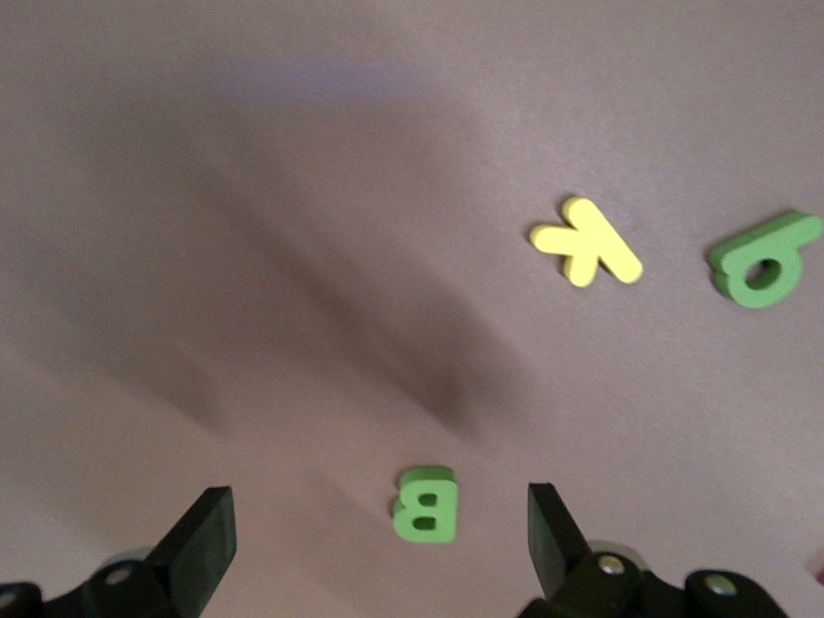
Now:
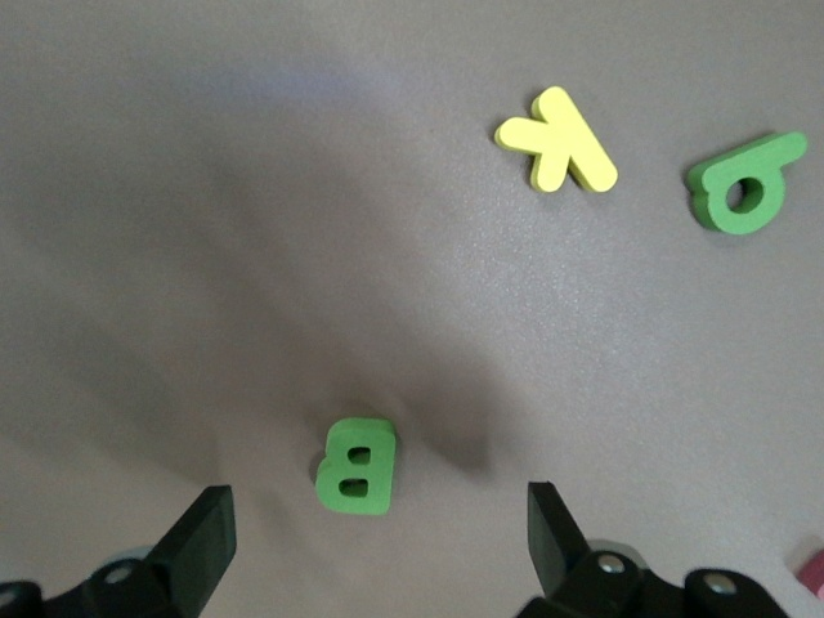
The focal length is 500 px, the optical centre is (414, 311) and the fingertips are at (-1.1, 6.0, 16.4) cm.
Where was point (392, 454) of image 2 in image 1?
[455, 497]
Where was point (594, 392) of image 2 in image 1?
[627, 437]
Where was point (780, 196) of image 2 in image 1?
[798, 271]
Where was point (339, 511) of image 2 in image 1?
[413, 541]
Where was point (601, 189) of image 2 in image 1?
[628, 281]
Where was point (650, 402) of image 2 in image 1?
[679, 441]
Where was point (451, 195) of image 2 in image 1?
[493, 287]
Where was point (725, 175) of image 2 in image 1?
[744, 258]
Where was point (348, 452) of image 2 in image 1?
[418, 497]
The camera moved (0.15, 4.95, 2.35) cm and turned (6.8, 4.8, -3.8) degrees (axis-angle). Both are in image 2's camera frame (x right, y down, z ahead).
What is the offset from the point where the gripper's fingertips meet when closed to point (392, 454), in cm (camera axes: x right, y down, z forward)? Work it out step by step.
In image 1: (455, 497)
Lens distortion: small
Corrected for the turn = (455, 497) rotated by (-6.8, -4.8, 3.8) degrees = (399, 569)
Parallax in y = 569 - 454 = 115 px
Pixels from centre = 569 - 311 = 258 px
Depth = (focal length * move down - pixels from centre * move ahead) / parallax = (500 * 4.95 - 258 * 2.35) / 115 = (2475 - 606.3) / 115 = 1868.7 / 115 = 16.2 cm
Right of the camera = (x - centre x) * depth / focal length = (392 - 414) * 16.2 / 500 = -0.7 cm
Down from the camera = (y - centre y) * depth / focal length = (454 - 311) * 16.2 / 500 = 4.6 cm
Offset = (right, down, depth) - fingertips = (-0.7, 4.6, 16.2) - (-1.1, 6.0, 16.4) = (0.4, -1.4, -0.2) cm
Would closing now pinch that exact spot? maybe
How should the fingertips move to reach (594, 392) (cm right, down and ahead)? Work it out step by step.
In image 1: (627, 437)
Lens distortion: small
Corrected for the turn = (627, 437) rotated by (-6.8, -4.8, 3.8) degrees = (576, 510)
Parallax in y = 510 - 392 = 118 px
Pixels from centre = 510 - 311 = 199 px
Depth = (focal length * move down - pixels from centre * move ahead) / parallax = (500 * 4.95 - 199 * 2.35) / 118 = (2475 - 467.65) / 118 = 2007.35 / 118 = 17.0 cm
Right of the camera = (x - centre x) * depth / focal length = (594 - 414) * 17.0 / 500 = 6.1 cm
Down from the camera = (y - centre y) * depth / focal length = (392 - 311) * 17.0 / 500 = 2.8 cm
Offset = (right, down, depth) - fingertips = (6.1, 2.8, 17.0) - (-1.1, 6.0, 16.4) = (7.2, -3.2, 0.6) cm
Would closing now pinch that exact spot? no
